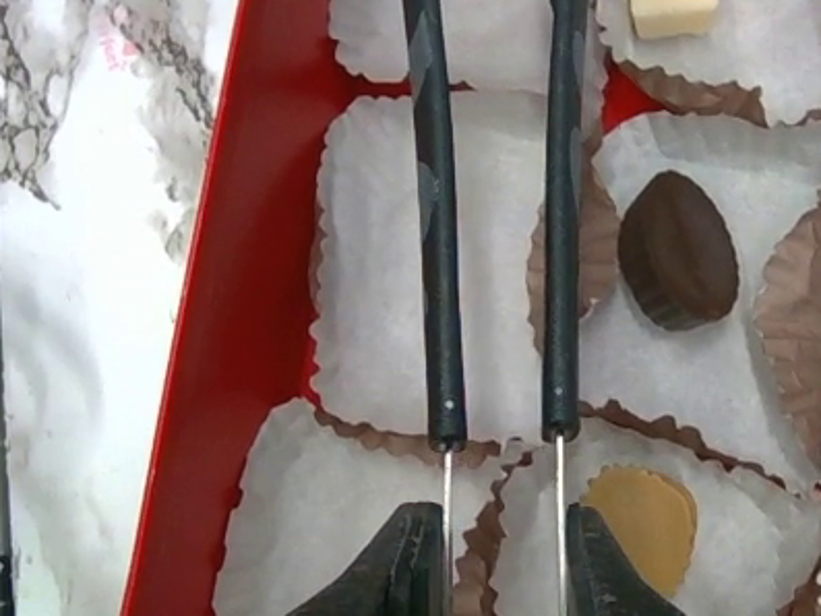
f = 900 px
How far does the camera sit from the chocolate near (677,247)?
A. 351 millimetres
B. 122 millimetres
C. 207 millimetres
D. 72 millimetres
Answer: C
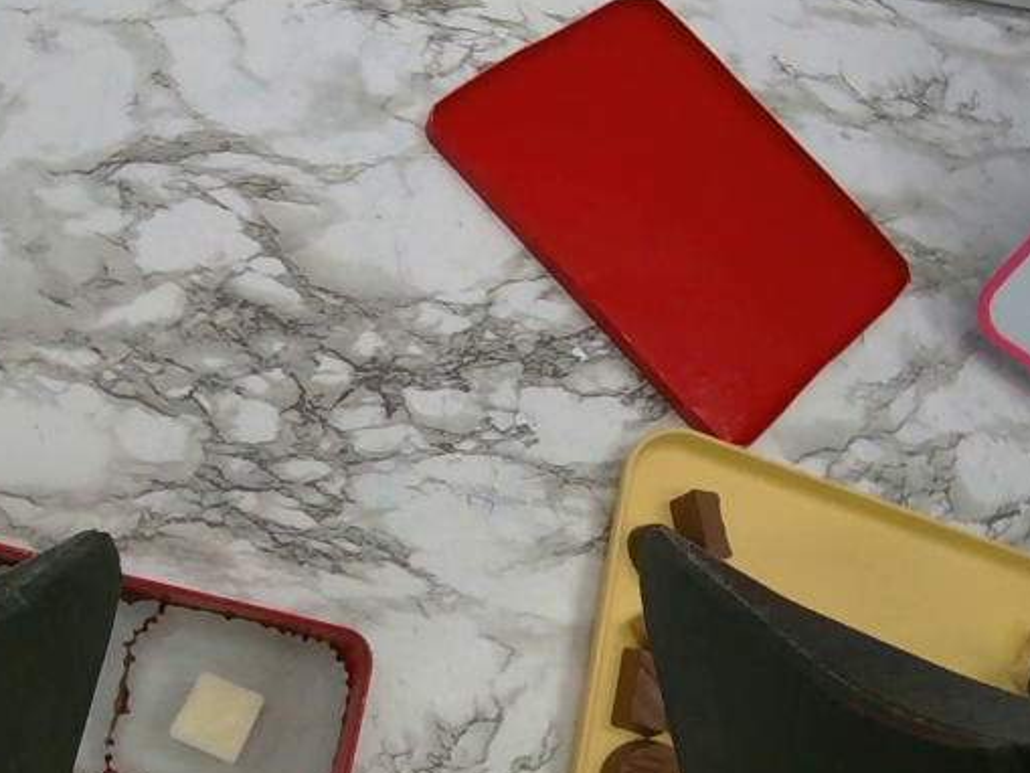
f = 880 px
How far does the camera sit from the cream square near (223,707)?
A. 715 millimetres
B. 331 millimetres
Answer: B
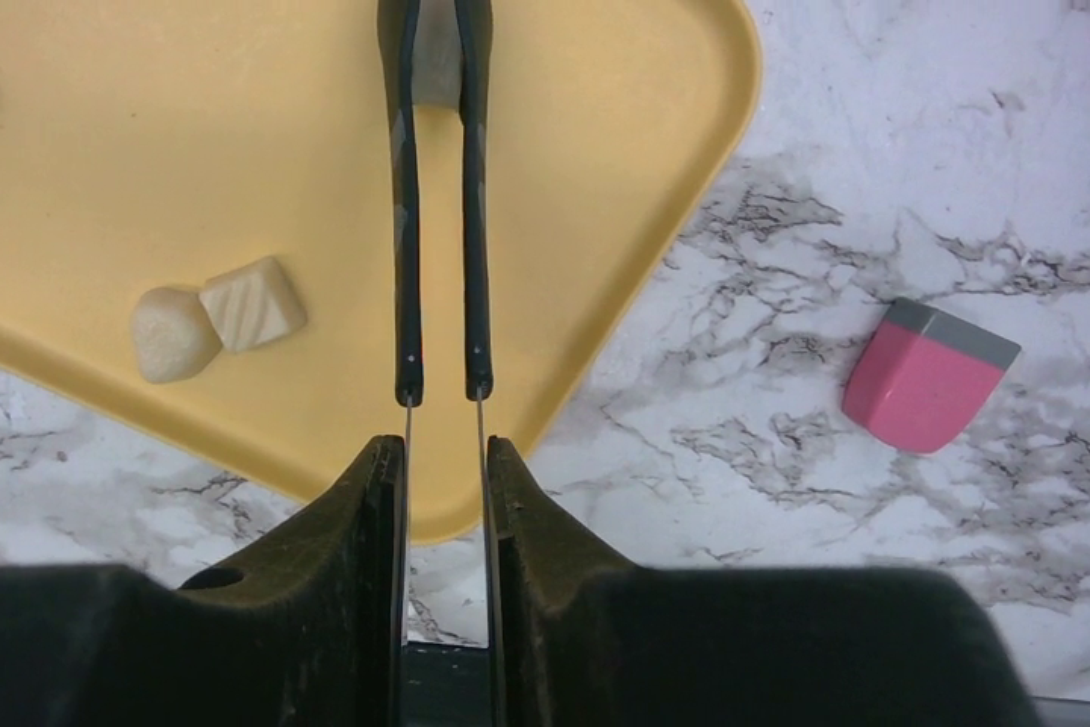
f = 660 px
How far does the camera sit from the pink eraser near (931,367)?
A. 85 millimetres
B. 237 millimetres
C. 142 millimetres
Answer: B
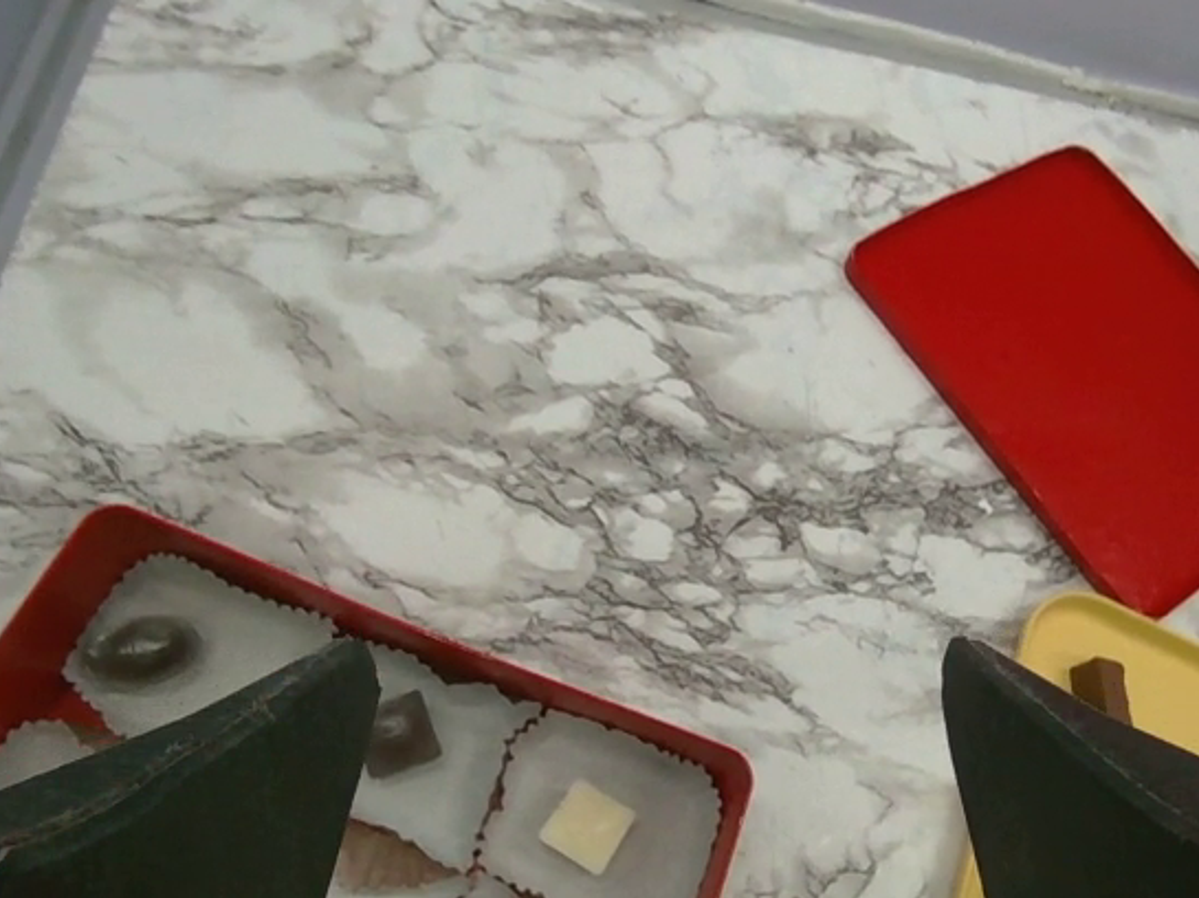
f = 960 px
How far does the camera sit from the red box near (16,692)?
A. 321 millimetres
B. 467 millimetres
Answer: A
